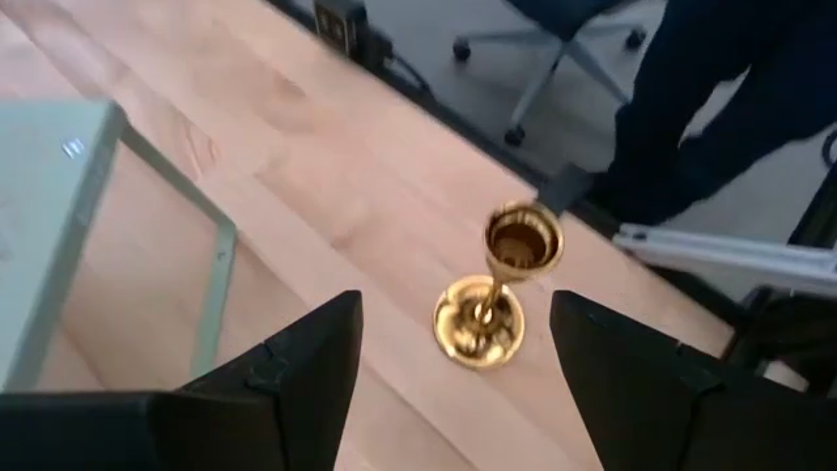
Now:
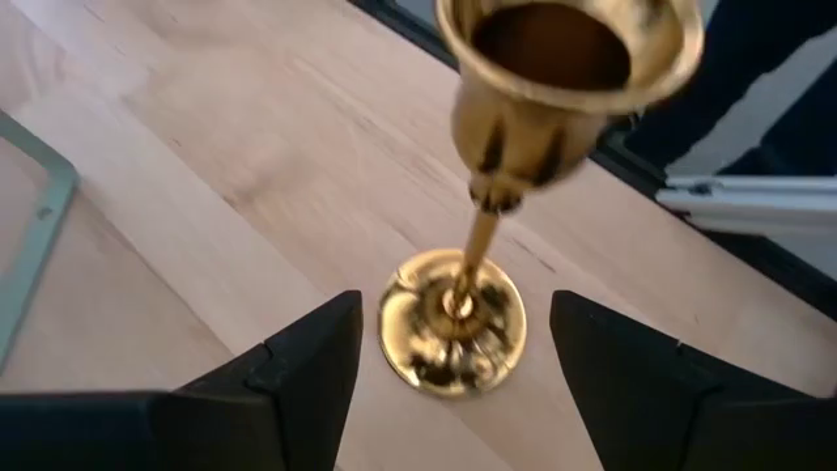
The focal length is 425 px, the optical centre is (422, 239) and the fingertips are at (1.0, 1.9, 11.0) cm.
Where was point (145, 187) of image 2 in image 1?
[280, 237]
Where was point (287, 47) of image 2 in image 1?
[364, 137]
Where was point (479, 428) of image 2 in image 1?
[498, 388]
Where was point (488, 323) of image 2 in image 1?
[501, 324]
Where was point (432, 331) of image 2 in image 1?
[467, 329]
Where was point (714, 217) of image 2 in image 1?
[650, 256]
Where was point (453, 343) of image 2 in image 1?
[480, 336]
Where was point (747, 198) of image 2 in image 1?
[668, 245]
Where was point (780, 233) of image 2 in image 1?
[694, 271]
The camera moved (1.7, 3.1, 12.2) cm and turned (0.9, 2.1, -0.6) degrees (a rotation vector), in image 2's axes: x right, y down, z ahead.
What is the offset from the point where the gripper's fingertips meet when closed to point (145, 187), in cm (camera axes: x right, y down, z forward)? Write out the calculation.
Match in image 1: (280, 237)
Lens distortion: small
Corrected for the turn = (280, 237) rotated by (-0.9, -2.1, 0.6) degrees = (262, 242)
Parallax in x = 262 - 145 = 117 px
Pixels from centre = 262 - 422 = -160 px
Depth = (focal length * move right - pixels from centre * move ahead) / parallax = (425 * 1.7 - (-160) * 12.2) / 117 = (722.5 - (-1952)) / 117 = 2674.5 / 117 = 22.9 cm
Right of the camera = (x - centre x) * depth / focal length = (145 - 422) * 22.9 / 425 = -14.9 cm
Down from the camera = (y - centre y) * depth / focal length = (187 - 239) * 22.9 / 425 = -2.8 cm
From the fingertips = (right, down, depth) - fingertips = (-14.9, -2.8, 22.9) - (1.0, 1.9, 11.0) = (-15.9, -4.7, 11.9) cm
Between the fingers? no
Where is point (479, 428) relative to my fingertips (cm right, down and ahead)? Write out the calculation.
Match in image 1: (498, 388)
Lens distortion: small
Corrected for the turn = (498, 388) rotated by (-0.9, -2.1, 0.6) degrees = (481, 395)
Parallax in y = 395 - 428 = -33 px
Pixels from centre = 395 - 239 = 156 px
Depth = (focal length * move down - pixels from centre * move ahead) / parallax = (425 * 3.1 - 156 * 12.2) / (-33) = (1317.5 - 1903.2) / (-33) = -585.7 / (-33) = 17.7 cm
Right of the camera = (x - centre x) * depth / focal length = (479 - 422) * 17.7 / 425 = 2.4 cm
Down from the camera = (y - centre y) * depth / focal length = (428 - 239) * 17.7 / 425 = 7.9 cm
From the fingertips = (right, down, depth) - fingertips = (2.4, 7.9, 17.7) - (1.0, 1.9, 11.0) = (1.4, 6.0, 6.7) cm
Between the fingers? no
